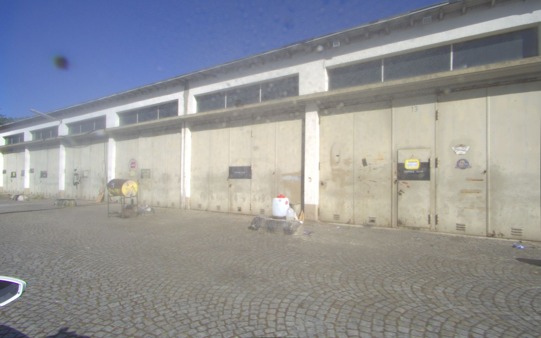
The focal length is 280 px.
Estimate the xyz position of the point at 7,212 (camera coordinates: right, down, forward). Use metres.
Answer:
(-10.60, 1.48, 11.11)

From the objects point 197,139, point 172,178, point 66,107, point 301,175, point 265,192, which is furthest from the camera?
point 66,107

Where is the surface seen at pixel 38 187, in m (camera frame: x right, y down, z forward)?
(-17.51, 0.94, 20.83)

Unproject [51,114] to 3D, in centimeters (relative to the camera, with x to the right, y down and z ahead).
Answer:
(-1503, -395, 1899)

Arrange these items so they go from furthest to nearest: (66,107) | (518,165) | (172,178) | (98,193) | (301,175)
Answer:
1. (66,107)
2. (98,193)
3. (172,178)
4. (301,175)
5. (518,165)

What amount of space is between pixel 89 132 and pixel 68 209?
5.46m

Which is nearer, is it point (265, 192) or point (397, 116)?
point (397, 116)

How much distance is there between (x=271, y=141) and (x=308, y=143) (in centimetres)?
151

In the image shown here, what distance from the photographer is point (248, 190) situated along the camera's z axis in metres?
10.5

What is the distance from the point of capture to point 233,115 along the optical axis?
35.6 feet

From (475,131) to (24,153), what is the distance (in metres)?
29.6

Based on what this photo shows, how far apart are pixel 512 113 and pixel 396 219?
11.8ft

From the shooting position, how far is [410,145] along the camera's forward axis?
24.9 ft

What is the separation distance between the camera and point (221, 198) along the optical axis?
11172mm

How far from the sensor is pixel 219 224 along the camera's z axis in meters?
8.67

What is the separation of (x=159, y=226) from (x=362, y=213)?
239 inches

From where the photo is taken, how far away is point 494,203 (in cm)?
661

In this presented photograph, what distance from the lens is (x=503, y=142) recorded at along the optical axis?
21.6 feet

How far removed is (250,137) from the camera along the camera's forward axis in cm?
1049

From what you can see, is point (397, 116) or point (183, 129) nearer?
point (397, 116)

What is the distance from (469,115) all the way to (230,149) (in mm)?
7780

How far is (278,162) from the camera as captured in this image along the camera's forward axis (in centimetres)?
981

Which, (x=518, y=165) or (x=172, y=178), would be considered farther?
(x=172, y=178)
